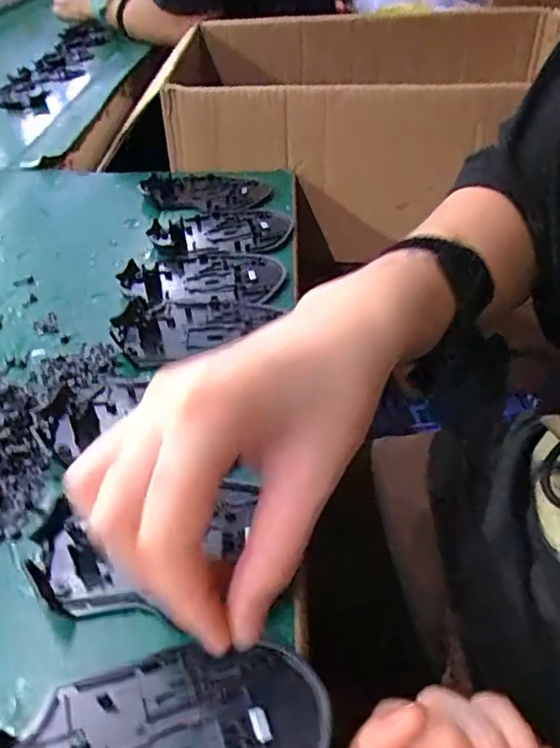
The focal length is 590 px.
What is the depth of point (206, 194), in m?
0.533
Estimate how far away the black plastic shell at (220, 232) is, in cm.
48.8
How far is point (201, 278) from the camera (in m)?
0.423
